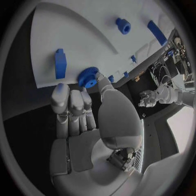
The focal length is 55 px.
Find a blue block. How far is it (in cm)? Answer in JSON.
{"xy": [60, 63], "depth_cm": 4.5}
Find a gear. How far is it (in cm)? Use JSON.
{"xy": [87, 76], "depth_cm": 11.7}
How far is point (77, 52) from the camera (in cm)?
6.9
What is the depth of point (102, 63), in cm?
12.0
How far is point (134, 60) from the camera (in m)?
0.14
